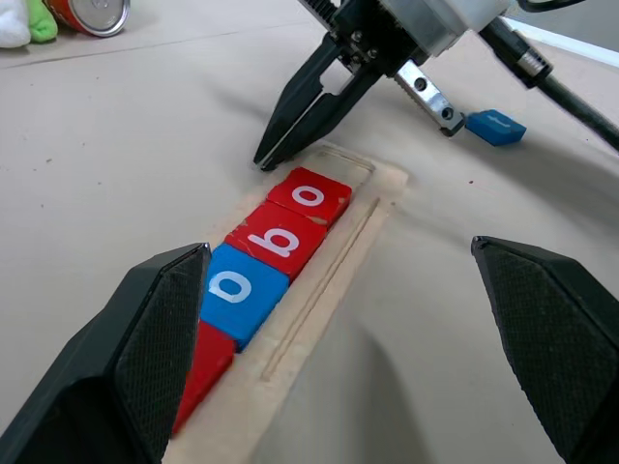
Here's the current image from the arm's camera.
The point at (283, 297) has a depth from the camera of 14 centimeters.
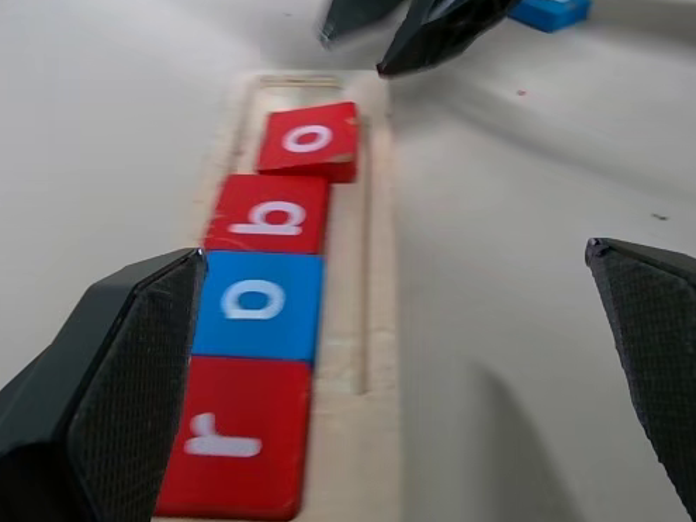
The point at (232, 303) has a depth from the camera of 13 centimeters.
